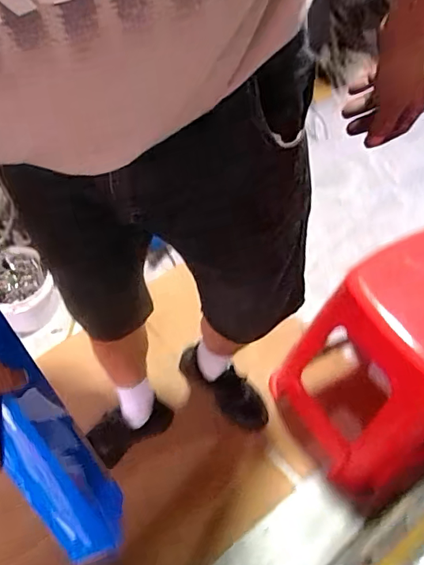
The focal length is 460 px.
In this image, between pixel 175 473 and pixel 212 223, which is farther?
pixel 175 473

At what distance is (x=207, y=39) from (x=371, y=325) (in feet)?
2.04

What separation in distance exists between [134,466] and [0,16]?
114.2 cm

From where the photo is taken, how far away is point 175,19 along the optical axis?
0.932 ft

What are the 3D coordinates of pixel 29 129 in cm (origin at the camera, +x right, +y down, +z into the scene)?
(-13.3, -10.3, 34.9)

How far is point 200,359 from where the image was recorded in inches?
43.93

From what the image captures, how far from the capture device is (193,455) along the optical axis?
3.877ft

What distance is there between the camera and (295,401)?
1.08m

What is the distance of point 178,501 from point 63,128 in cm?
100.9

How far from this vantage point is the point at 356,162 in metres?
1.78

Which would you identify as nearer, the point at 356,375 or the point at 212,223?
the point at 212,223

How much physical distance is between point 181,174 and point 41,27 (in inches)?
12.66

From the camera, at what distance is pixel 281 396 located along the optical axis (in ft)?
3.84

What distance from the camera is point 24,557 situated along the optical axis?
92.9cm

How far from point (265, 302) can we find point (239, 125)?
286 millimetres

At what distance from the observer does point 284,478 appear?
3.430 feet

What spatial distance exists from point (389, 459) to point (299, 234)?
56.5 cm

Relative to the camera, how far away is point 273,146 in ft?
1.75

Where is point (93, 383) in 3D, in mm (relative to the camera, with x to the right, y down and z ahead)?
(-350, 307, 1284)

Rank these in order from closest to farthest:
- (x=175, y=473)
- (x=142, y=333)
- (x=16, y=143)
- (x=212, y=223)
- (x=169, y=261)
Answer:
1. (x=16, y=143)
2. (x=212, y=223)
3. (x=142, y=333)
4. (x=175, y=473)
5. (x=169, y=261)

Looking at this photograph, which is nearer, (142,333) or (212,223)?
(212,223)

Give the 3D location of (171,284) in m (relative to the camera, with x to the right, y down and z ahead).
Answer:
(-0.132, 0.028, 1.459)

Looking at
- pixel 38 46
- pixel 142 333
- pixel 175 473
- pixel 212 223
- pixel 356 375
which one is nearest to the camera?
pixel 38 46
